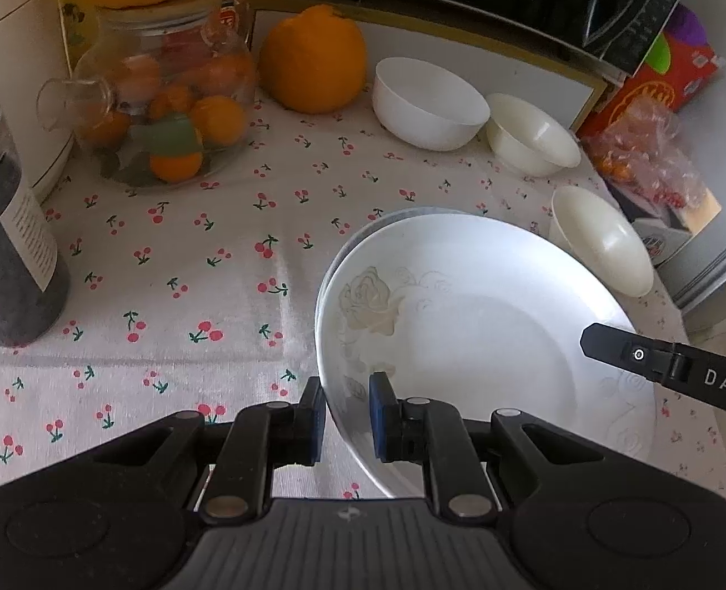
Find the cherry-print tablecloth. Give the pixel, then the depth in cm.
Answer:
(183,256), 22.9 cm

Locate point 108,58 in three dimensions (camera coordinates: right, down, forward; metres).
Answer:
(-0.150, -0.141, 0.181)

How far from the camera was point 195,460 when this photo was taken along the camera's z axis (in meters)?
0.082

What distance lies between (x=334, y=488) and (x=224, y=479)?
134 millimetres

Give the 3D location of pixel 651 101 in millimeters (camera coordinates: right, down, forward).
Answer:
(530, -348, 554)

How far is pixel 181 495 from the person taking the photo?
0.228 ft

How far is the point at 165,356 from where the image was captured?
195 mm

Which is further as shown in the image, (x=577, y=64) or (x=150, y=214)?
(x=577, y=64)

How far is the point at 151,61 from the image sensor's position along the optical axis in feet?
0.628

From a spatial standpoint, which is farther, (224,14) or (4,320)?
(224,14)

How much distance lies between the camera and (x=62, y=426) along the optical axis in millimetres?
159

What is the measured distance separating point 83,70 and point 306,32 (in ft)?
0.571

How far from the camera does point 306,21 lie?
0.911 feet

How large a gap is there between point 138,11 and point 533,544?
26.0 centimetres

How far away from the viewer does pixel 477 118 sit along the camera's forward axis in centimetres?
34.5

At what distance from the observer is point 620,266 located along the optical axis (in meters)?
0.322

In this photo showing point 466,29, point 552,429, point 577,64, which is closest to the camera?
point 552,429

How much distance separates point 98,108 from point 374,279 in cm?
18.3

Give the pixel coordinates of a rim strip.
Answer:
(395,214)
